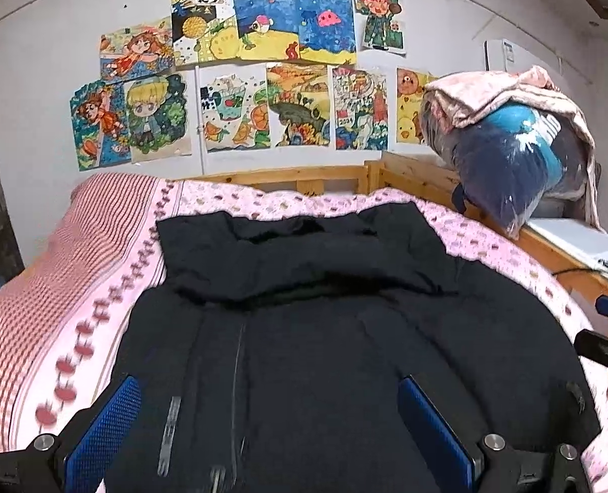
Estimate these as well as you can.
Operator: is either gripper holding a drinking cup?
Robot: No, neither is.
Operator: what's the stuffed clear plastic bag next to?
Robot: It's next to the wooden bed rail at the right corner of the bed.
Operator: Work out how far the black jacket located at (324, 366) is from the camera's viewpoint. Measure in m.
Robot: 0.232
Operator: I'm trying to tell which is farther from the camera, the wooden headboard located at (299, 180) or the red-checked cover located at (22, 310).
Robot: wooden headboard
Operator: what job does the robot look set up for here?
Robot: Probably folding clothes.
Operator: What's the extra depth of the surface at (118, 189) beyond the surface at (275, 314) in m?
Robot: 0.284
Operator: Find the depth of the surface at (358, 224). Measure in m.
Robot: 0.632
